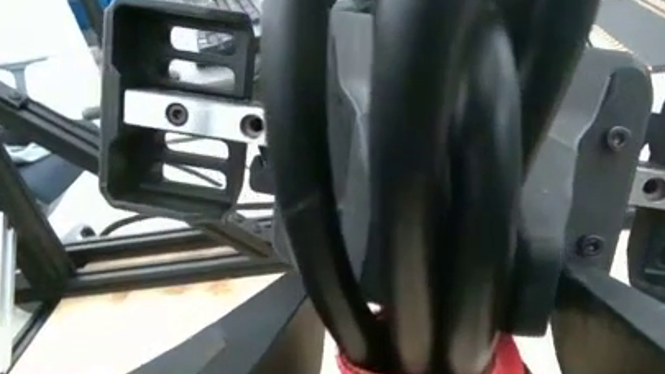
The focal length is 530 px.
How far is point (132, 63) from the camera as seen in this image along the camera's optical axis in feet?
0.429

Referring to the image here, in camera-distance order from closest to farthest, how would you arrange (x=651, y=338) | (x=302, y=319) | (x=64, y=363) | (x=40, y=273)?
(x=651, y=338)
(x=302, y=319)
(x=64, y=363)
(x=40, y=273)

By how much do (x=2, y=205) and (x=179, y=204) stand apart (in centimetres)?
38.1

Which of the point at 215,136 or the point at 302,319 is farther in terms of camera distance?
the point at 215,136

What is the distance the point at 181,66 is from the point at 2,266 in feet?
1.375

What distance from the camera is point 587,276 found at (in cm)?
8.9

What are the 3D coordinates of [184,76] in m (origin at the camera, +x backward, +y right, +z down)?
(-0.136, -0.036, -0.028)

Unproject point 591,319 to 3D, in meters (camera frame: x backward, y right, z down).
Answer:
(-0.079, 0.041, 0.021)

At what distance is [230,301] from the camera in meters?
0.428

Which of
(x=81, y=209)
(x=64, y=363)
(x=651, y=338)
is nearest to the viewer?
(x=651, y=338)

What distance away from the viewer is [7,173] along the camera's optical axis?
46.2 centimetres

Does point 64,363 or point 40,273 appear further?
point 40,273

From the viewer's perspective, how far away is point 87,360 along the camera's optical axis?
41.0 cm

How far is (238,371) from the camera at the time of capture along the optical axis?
64mm

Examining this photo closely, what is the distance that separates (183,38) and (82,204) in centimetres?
46.2

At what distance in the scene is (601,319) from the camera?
0.251 feet

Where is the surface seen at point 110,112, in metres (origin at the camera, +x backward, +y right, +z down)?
(-0.140, -0.056, -0.019)

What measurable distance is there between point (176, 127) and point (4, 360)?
38.5 cm

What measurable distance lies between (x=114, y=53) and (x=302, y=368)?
0.281 ft

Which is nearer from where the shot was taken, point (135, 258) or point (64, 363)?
point (64, 363)

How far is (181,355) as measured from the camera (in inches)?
2.66

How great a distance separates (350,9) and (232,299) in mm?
357

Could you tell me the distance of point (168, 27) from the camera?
13.2 cm
